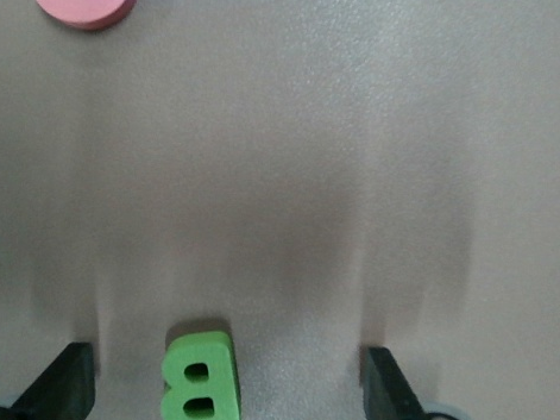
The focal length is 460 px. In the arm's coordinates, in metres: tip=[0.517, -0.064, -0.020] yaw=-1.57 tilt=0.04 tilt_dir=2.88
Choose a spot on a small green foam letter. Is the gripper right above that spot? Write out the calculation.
Small green foam letter: at (201, 400)
Spot straight below the gripper: (230, 368)
Gap right in the image ≈ -0.008 m
Gap up in the image ≈ -0.003 m
Image right, in the arm's axes = (cos(yaw), sin(yaw)) = (cos(-1.57), sin(-1.57)) = (0.001, -1.000)
Image up, in the arm's axes = (-sin(yaw), cos(yaw)) = (1.000, 0.001)
Move = gap right · image right + gap up · image up = -0.008 · (0.001, -1.000) + (-0.003) · (1.000, 0.001) = (-0.003, 0.008) m
Goal = tip + move = (0.517, -0.064) + (-0.003, 0.008) = (0.514, -0.056) m
Distance to move = √((-0.003)² + 0.008²) = 0.009 m
Lined up (within 0.02 m)? 0.009 < 0.02, so yes
